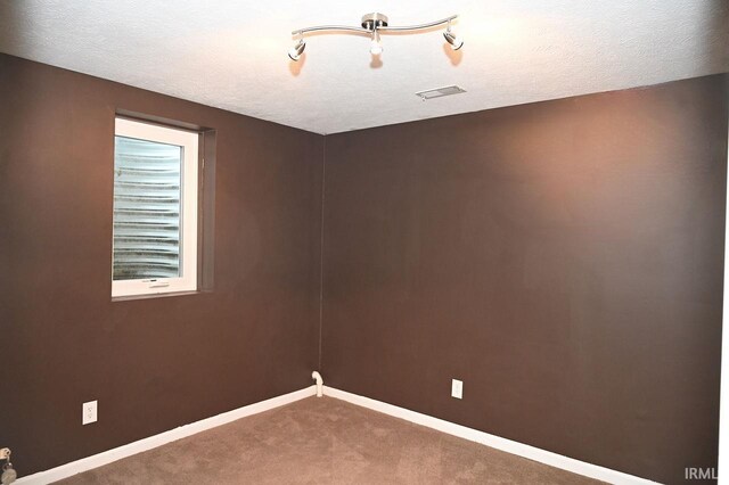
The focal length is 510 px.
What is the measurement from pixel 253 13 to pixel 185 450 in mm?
2487

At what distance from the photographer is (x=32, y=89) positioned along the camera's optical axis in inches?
101

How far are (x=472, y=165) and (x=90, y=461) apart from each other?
285 centimetres

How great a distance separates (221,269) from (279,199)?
2.32 feet

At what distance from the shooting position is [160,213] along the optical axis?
3273mm

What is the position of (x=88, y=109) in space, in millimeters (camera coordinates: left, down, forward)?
(1501, -721, 2777)

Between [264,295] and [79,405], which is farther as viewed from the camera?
[264,295]

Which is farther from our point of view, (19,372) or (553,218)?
(553,218)

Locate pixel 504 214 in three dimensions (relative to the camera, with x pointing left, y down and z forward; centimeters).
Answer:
(-88, -18, 321)

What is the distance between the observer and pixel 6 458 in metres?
2.46

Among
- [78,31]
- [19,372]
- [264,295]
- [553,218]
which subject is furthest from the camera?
[264,295]

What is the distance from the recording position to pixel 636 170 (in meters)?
2.74

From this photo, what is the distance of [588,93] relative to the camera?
9.45ft

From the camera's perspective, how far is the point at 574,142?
2951 mm

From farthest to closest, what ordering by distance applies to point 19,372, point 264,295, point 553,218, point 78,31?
point 264,295 > point 553,218 > point 19,372 > point 78,31

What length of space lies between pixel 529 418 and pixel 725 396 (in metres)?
2.32

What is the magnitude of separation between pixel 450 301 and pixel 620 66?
1727 mm

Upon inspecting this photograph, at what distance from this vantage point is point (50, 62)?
2.57 meters

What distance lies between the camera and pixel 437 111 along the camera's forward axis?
132 inches

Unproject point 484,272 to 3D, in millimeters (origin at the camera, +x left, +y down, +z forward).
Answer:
(-776, 195, 3301)

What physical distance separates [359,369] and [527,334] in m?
1.39

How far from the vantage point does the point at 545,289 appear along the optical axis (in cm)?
305

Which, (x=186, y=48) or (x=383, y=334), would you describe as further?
(x=383, y=334)
